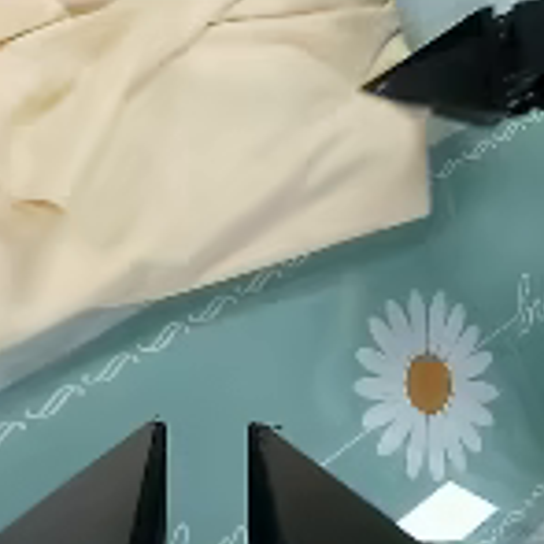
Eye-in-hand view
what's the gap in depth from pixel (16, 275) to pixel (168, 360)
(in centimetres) 6.3
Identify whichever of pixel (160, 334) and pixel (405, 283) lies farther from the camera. pixel (405, 283)
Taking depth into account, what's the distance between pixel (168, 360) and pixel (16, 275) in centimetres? 10.0
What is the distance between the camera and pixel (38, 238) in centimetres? 41.7
